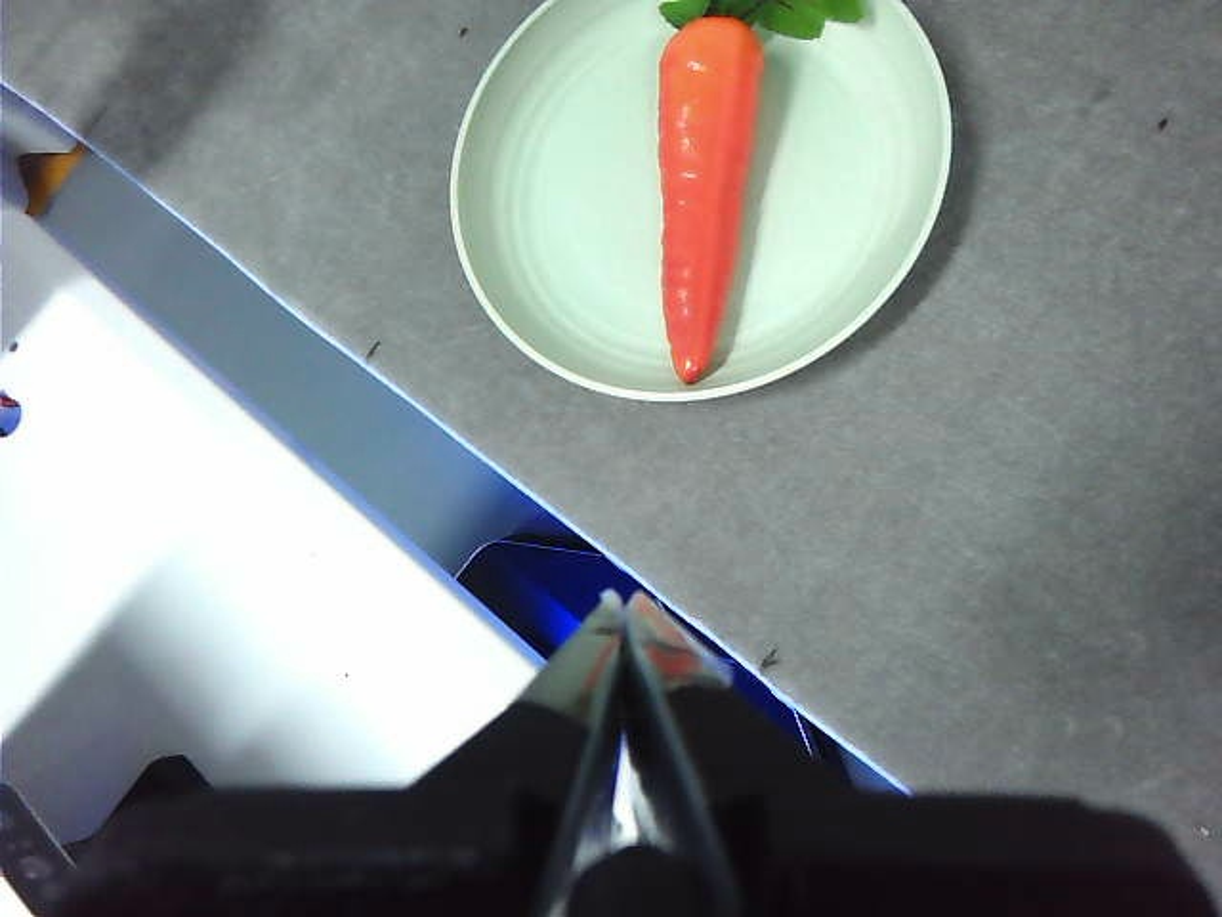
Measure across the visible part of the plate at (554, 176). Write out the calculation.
True size ~ 19.6 cm
Edges: (451, 200), (940, 200)
Size in the image = 940 - 451 = 489 px
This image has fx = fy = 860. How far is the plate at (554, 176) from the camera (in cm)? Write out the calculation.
Distance from the camera = focal length * true size / size in the image = 860 * 19.6 / 489 = 34.5 cm
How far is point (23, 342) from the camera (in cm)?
45.1
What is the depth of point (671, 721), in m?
0.093
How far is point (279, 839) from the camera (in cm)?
5.4
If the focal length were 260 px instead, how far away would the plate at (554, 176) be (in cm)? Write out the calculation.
Distance from the camera = focal length * true size / size in the image = 260 * 19.6 / 489 = 10.4 cm
